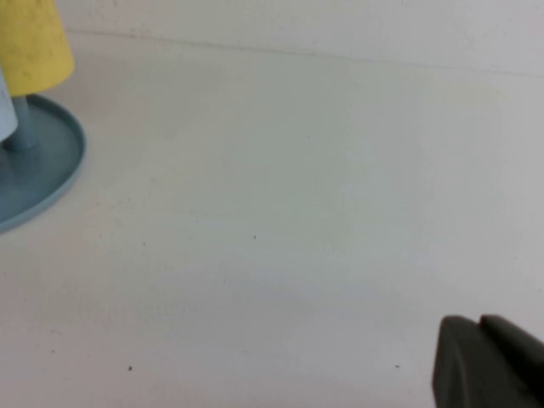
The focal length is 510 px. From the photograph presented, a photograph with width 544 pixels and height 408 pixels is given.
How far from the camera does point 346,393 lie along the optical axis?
10.54 inches

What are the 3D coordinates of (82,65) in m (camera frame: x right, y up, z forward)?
(-0.180, 0.144, 0.498)

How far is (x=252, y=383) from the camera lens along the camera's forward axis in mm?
266

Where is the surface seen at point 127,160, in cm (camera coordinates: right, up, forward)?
(-10.9, 4.2, 39.4)

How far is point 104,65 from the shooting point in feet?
1.65

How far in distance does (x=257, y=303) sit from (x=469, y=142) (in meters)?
0.28

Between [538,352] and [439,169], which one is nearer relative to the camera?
[538,352]

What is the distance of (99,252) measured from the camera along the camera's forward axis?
32.1 cm

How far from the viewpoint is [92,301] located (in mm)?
293

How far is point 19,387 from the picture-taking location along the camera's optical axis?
0.25 meters

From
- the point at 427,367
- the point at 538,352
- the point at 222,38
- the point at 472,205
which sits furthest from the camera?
the point at 222,38

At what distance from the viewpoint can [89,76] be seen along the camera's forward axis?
48.3 centimetres

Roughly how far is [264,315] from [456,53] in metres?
0.44

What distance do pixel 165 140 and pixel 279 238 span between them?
139 mm

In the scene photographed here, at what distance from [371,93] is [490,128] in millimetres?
118

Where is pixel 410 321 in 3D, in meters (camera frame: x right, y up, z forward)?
(0.083, -0.063, 0.308)

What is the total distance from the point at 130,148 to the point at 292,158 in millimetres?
129

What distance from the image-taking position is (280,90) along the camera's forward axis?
0.51 meters

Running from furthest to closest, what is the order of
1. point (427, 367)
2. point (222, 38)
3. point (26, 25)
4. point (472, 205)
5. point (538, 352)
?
point (222, 38) > point (472, 205) > point (26, 25) > point (427, 367) > point (538, 352)

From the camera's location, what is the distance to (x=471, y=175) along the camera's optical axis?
431 mm

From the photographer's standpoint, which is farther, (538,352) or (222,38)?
(222,38)

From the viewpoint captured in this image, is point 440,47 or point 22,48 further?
point 440,47

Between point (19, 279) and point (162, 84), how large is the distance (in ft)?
0.82
